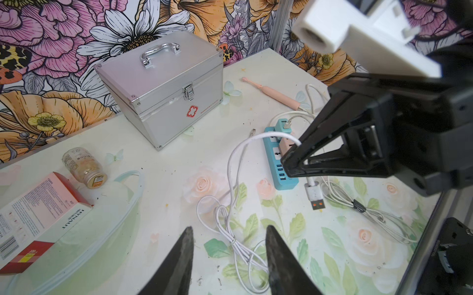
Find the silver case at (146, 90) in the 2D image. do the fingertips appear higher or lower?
lower
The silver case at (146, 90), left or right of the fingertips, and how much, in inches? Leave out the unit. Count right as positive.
-6.5
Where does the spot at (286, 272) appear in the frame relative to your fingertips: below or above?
below
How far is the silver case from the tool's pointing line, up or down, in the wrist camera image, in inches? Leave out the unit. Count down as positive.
-1.0
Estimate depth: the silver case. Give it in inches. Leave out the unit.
12.9
